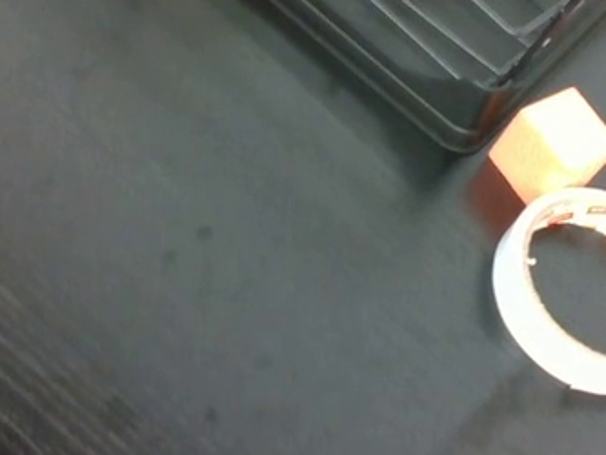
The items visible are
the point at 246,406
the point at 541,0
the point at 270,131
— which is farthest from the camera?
the point at 541,0

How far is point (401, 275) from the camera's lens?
47.0cm

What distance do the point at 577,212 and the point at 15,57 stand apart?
0.258 m

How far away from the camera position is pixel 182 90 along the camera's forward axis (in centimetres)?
48.2

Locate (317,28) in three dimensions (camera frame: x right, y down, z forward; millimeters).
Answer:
(7, -94, 520)

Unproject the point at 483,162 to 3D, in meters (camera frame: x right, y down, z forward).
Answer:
(0.085, -0.031, 0.516)

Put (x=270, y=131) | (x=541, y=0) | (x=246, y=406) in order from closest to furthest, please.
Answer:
1. (x=246, y=406)
2. (x=270, y=131)
3. (x=541, y=0)

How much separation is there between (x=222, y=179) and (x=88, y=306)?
8.2 centimetres

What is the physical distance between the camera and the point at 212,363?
424 millimetres

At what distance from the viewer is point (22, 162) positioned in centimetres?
44.1

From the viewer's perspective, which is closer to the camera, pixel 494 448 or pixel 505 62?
pixel 494 448

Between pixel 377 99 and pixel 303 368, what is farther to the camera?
pixel 377 99

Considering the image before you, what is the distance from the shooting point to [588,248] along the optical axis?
51.1cm

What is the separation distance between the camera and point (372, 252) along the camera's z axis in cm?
47.2

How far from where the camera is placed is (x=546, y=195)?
0.496m

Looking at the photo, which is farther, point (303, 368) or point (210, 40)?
point (210, 40)

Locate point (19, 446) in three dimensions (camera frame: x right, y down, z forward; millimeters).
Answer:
(-97, 75, 387)

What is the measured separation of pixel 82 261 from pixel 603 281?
0.772 ft

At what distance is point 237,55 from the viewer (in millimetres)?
501

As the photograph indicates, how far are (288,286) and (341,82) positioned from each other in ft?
0.372

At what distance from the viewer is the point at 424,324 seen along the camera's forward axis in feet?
1.517

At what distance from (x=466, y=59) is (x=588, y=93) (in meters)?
0.081

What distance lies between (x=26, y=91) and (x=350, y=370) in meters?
0.174
